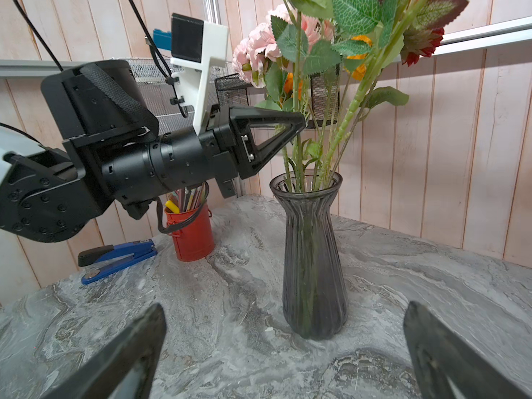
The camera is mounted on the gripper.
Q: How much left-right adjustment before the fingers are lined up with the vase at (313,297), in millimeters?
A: 36 to the right
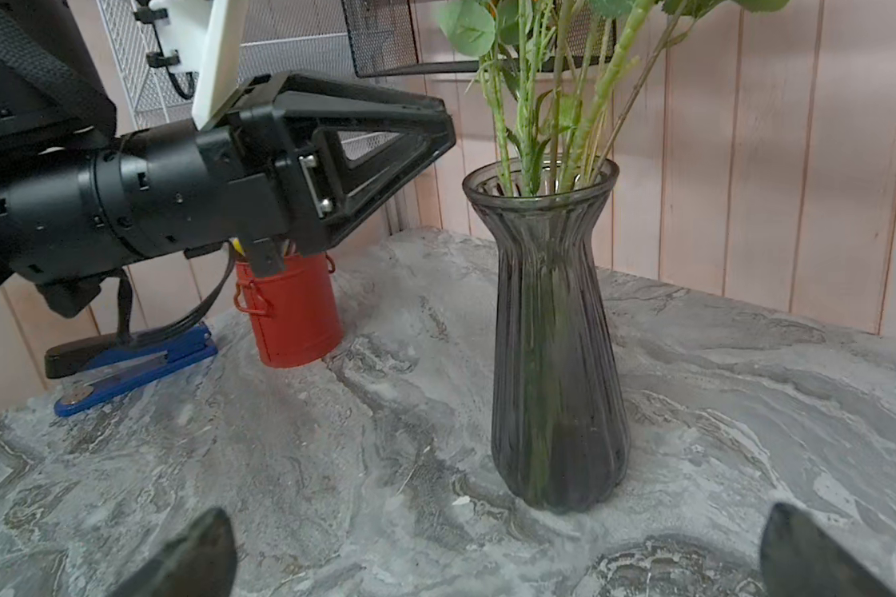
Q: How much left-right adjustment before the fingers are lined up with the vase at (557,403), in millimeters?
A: 33 to the right
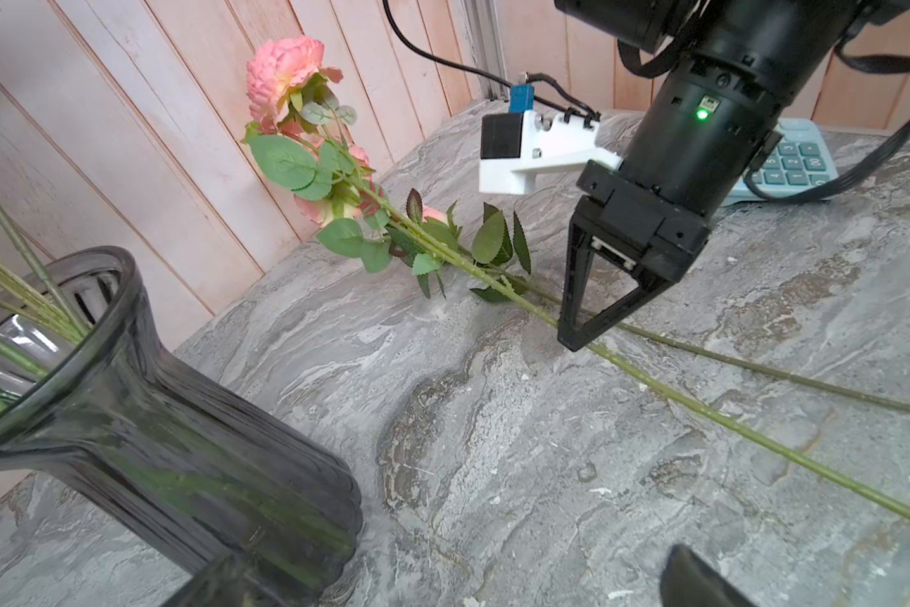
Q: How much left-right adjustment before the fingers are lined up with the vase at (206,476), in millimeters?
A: 114 to the left
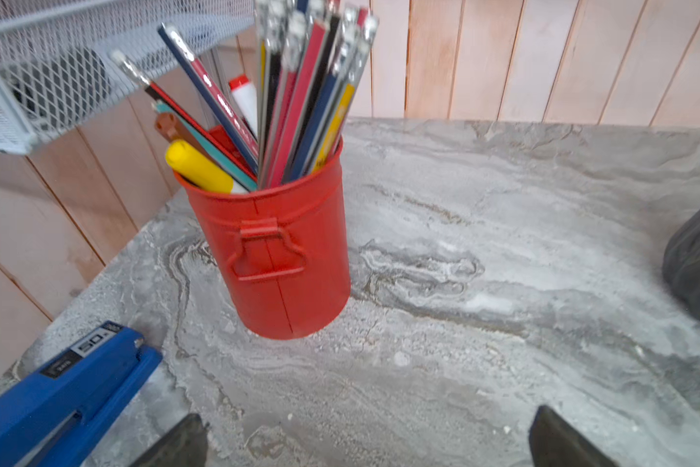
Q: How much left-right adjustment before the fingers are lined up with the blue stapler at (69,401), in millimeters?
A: 162 to the left
